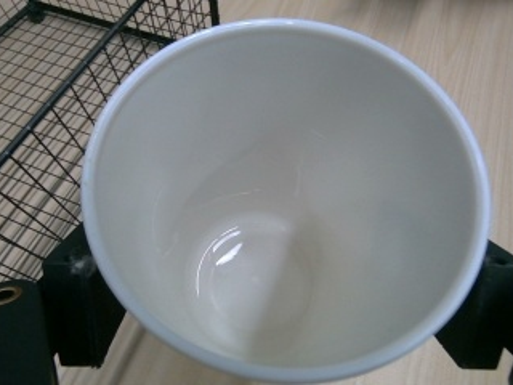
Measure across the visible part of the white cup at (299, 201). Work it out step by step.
Real span: about 6.3 cm
Edge pixels: (83, 186), (489, 215)
Span in pixels = sqrt((489 - 83)^2 + (215 - 186)^2) = 407 px
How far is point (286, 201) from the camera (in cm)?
12.4
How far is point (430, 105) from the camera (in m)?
0.059
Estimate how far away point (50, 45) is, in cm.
31.3
